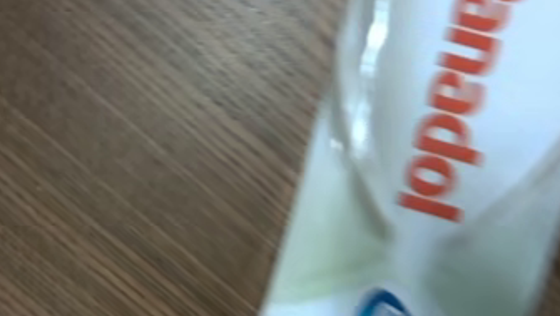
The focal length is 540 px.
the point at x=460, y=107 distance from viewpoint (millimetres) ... 121
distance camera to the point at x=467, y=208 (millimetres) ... 121
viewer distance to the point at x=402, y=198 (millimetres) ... 124
